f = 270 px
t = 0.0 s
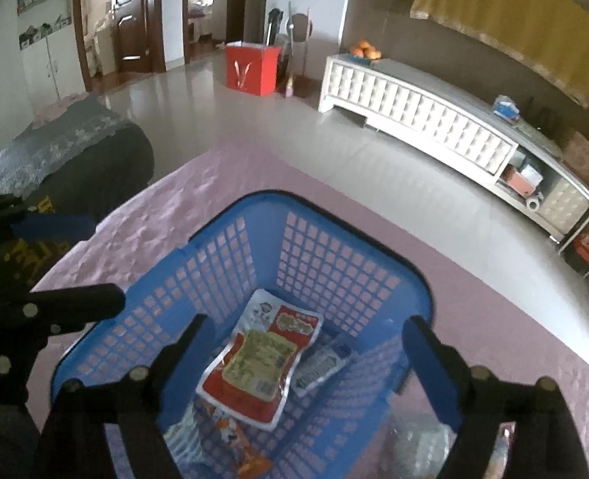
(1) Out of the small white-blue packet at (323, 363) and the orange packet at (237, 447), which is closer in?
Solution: orange packet
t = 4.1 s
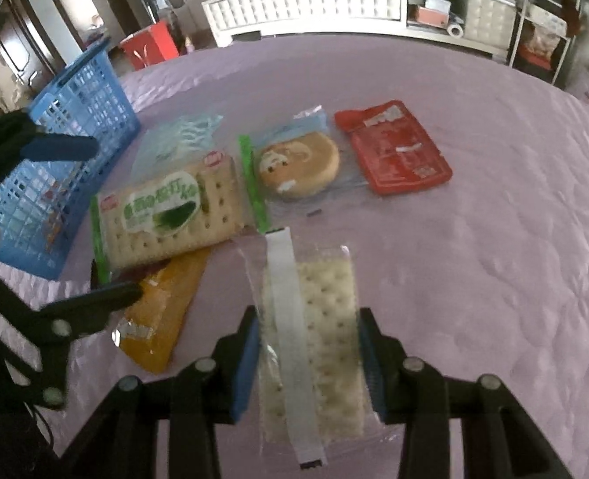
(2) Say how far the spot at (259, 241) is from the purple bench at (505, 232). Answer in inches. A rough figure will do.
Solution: 6
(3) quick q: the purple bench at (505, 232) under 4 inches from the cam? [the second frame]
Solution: Nope
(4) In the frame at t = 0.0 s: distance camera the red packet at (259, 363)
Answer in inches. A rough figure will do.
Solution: 9
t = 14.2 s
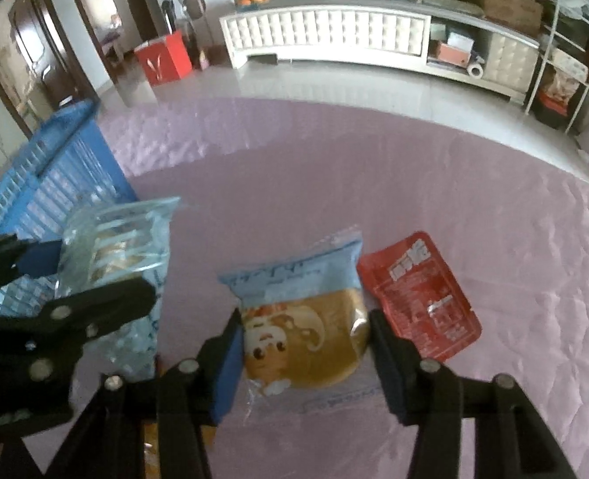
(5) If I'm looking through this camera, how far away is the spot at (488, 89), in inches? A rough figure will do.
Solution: 39
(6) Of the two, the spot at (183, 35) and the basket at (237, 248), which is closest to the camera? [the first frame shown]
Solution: basket at (237, 248)
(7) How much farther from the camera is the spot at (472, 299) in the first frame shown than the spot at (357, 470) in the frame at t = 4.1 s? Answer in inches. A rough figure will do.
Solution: 8
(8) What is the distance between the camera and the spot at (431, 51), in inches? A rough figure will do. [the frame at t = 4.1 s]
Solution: 10
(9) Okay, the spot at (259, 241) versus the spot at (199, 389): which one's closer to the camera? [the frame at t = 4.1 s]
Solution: spot at (199, 389)
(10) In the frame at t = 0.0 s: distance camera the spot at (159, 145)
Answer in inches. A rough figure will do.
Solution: 50
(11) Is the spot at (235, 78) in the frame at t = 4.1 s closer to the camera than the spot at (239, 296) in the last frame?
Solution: Nope
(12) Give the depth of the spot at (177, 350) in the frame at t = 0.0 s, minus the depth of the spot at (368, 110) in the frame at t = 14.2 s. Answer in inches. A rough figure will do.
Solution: -8
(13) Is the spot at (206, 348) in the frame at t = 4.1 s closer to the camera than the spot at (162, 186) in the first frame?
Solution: Yep
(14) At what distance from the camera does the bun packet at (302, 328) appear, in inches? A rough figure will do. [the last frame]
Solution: 4
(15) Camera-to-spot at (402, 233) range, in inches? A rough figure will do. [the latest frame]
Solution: 8
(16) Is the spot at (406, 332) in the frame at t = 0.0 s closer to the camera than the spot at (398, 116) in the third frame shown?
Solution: Yep
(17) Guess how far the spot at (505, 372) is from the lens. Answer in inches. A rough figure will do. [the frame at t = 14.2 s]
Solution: 5
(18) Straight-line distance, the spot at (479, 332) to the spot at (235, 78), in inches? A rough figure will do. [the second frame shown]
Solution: 13
